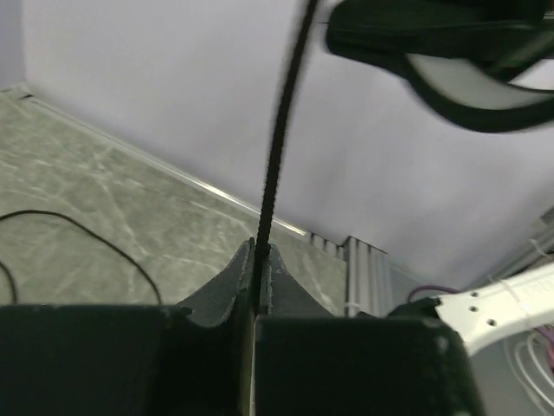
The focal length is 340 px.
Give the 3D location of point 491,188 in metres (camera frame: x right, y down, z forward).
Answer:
(0.392, -0.039, 0.610)

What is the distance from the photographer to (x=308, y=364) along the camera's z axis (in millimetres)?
30

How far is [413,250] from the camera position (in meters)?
0.713

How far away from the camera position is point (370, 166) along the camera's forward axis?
2.037ft

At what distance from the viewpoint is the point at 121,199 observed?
528 mm

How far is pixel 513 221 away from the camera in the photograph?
641 mm

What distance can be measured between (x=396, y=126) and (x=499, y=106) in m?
0.491

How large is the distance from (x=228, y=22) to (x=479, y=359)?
72.9 cm

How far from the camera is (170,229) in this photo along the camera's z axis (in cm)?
52.8

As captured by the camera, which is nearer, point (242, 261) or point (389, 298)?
point (242, 261)

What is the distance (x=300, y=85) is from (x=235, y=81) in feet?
0.365

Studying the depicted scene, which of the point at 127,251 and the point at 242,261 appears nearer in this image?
the point at 242,261

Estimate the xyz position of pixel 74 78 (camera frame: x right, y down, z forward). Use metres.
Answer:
(-0.374, -0.245, 0.623)

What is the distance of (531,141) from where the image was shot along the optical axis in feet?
1.823

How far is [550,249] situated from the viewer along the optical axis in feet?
1.996

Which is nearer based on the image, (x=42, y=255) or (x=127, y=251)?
(x=42, y=255)

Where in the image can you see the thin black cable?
[278,130]

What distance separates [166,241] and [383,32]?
440 mm
